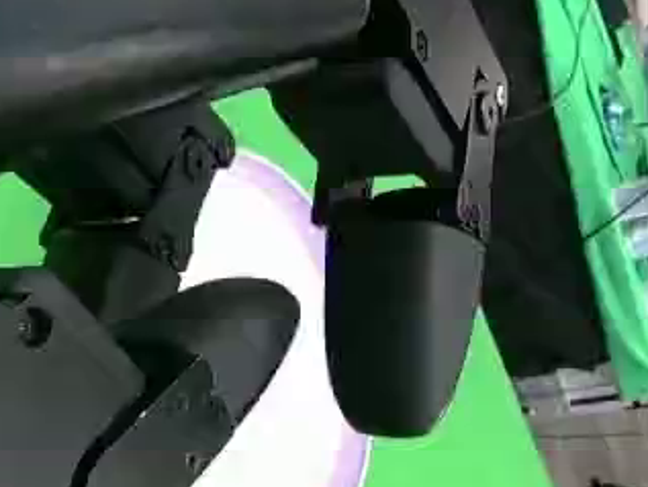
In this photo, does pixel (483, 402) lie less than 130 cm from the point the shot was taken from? yes
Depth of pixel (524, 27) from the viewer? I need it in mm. 886 mm
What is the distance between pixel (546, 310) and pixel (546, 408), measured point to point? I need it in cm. 16.7 cm
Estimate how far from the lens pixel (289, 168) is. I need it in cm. 47.3 cm
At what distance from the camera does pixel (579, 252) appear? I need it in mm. 998 mm
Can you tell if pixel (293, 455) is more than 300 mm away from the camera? yes
